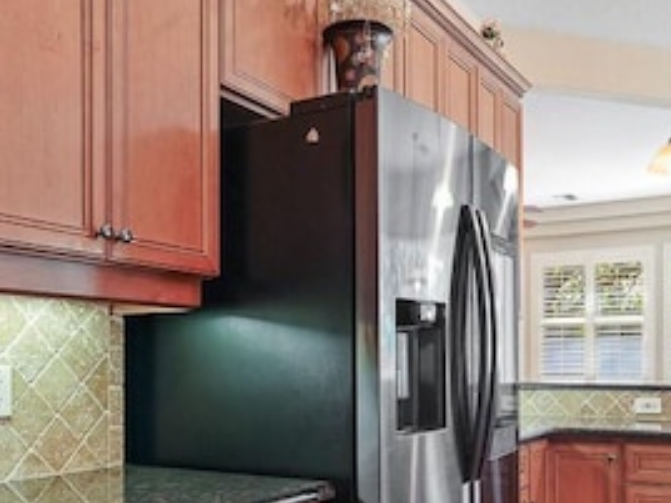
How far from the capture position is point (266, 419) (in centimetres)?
191

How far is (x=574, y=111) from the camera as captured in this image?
5.13 m

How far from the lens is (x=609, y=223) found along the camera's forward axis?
26.8ft

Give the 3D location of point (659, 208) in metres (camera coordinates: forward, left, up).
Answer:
(7.87, -3.05, 0.38)

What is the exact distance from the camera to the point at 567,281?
8.42 meters

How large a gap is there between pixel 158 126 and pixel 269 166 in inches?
11.8

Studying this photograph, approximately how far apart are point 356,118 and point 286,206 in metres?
0.26

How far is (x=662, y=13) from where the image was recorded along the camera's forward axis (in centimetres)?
380

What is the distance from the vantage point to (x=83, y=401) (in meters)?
2.05

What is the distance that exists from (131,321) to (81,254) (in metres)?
0.61

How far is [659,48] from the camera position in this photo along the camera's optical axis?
4.26 metres

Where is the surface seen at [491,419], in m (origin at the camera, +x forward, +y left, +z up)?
(2.21, -0.43, -0.46)

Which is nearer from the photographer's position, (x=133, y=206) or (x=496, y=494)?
(x=133, y=206)

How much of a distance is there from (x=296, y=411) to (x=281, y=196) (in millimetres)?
505

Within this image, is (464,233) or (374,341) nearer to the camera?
(374,341)

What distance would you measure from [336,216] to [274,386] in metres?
0.42

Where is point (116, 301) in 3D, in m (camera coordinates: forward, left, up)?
(1.79, 0.47, -0.11)

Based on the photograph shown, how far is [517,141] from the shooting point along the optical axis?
371 cm

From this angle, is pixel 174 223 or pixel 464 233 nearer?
pixel 174 223

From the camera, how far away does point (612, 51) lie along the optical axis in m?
4.20

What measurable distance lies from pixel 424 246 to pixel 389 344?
0.30m
